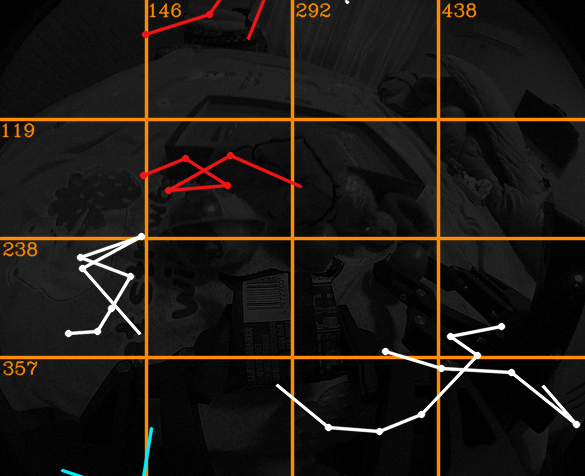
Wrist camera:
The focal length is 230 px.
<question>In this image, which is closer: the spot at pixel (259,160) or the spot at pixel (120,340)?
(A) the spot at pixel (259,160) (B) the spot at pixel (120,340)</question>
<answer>B</answer>
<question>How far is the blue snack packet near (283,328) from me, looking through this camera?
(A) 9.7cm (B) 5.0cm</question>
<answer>A</answer>
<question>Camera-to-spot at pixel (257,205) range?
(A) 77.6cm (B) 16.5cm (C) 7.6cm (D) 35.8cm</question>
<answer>B</answer>
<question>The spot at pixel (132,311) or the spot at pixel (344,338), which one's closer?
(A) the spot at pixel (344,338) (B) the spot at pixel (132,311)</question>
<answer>A</answer>
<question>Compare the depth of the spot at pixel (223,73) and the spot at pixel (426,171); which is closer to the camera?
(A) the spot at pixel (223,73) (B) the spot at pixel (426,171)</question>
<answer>B</answer>
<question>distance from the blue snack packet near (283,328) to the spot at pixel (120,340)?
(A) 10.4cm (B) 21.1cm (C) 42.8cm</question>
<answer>A</answer>
